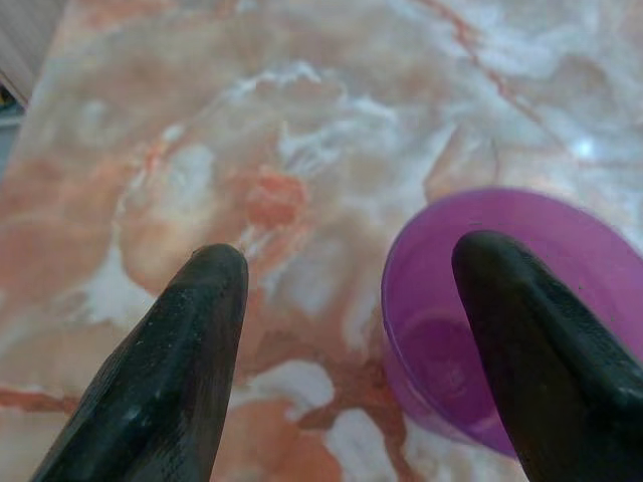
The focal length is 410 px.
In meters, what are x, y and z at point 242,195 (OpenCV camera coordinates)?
(-0.046, -0.025, 0.233)

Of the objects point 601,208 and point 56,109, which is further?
point 56,109

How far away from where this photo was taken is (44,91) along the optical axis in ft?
0.943

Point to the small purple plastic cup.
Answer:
(436, 346)

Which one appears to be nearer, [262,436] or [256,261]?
[262,436]

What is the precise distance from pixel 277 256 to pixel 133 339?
146 millimetres

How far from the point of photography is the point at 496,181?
0.763 feet

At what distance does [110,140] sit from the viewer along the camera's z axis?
0.853 feet

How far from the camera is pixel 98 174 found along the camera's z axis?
245mm

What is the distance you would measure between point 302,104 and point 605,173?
0.186 meters

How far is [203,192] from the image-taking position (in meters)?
0.235

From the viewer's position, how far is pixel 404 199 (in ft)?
0.746

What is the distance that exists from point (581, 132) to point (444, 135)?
0.277ft

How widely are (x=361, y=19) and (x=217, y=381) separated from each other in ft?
1.046

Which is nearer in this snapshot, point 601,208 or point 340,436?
point 340,436

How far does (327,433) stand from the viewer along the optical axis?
168mm

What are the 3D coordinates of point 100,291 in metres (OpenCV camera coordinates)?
(-0.112, 0.026, 0.205)

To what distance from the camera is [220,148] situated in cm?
25.2
